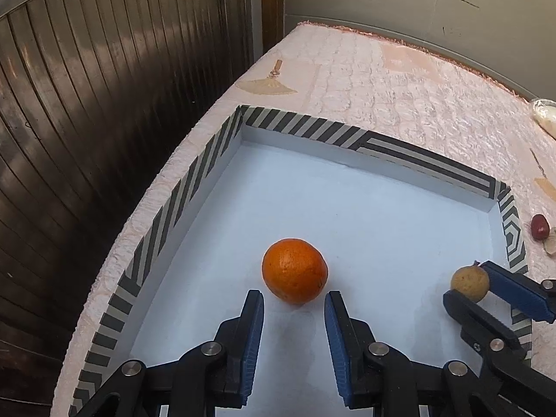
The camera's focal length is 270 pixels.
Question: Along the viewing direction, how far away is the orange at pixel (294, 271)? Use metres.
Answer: 0.118

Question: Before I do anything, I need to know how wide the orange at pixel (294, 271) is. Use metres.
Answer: 0.032

